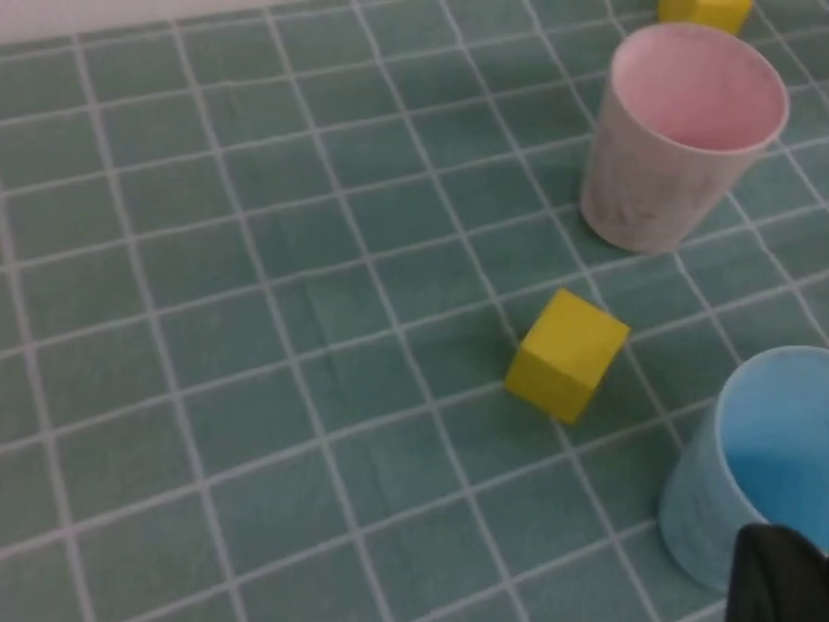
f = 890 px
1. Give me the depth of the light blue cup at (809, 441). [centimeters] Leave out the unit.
34
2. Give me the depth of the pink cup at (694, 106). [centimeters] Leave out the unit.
42
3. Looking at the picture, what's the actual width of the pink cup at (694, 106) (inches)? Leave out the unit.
3
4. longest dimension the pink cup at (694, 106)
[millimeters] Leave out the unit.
102
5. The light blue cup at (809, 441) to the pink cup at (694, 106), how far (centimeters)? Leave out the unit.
17
